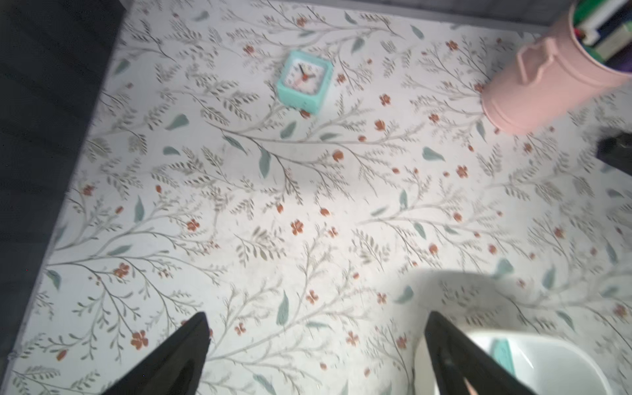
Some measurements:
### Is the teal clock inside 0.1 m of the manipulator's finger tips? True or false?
false

